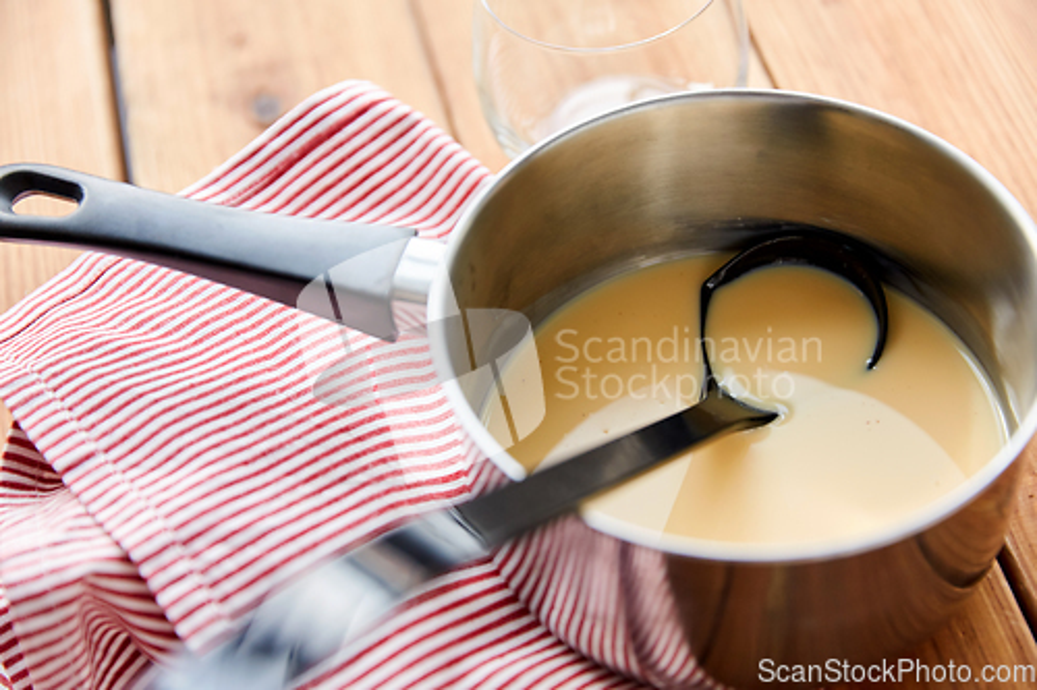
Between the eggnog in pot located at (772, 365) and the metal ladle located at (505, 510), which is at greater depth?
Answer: I'd go with the eggnog in pot.
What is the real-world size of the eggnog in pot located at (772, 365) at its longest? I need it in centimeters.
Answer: 16.1 cm end to end.
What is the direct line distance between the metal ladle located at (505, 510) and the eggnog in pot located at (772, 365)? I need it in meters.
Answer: It comes to 0.140 m.
